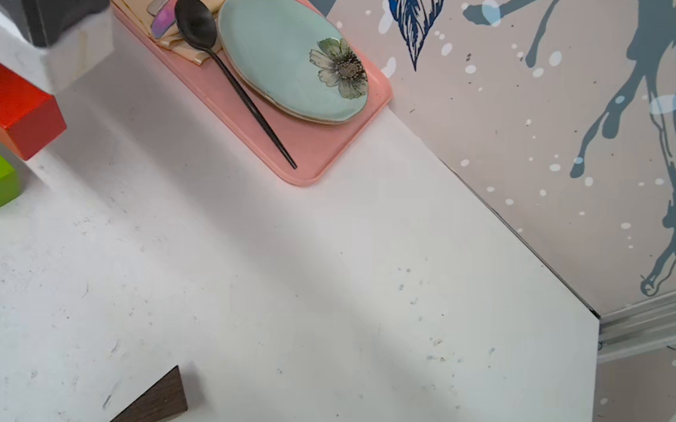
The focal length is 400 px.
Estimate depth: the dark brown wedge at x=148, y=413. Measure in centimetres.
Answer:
Approx. 21 cm.
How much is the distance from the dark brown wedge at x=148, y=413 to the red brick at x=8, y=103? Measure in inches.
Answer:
Approx. 7 in.
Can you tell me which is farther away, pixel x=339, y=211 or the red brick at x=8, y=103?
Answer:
Pixel x=339, y=211.
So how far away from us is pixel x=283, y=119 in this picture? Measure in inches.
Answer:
Approx. 17 in.
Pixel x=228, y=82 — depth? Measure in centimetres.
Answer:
Approx. 42 cm.
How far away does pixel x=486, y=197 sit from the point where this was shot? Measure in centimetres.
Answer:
Approx. 62 cm.
